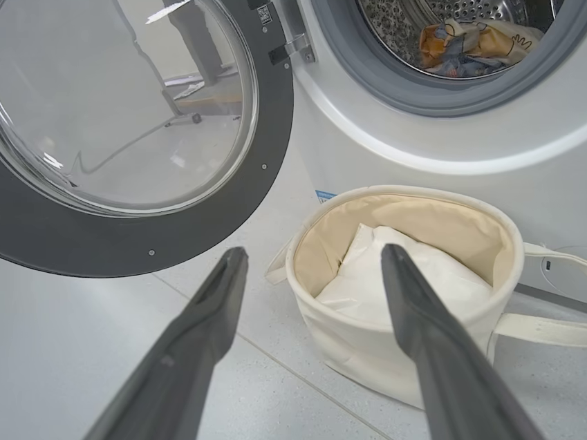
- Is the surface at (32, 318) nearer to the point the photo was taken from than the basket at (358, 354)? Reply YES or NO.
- NO
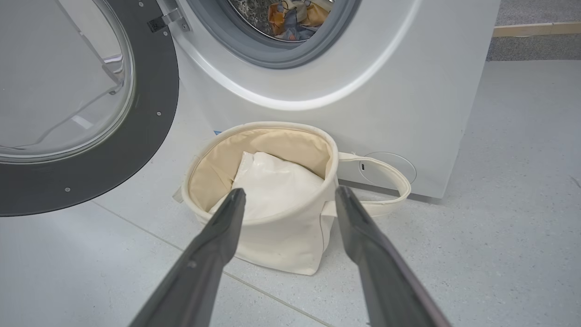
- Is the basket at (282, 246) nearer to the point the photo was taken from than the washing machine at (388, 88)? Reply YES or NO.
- NO
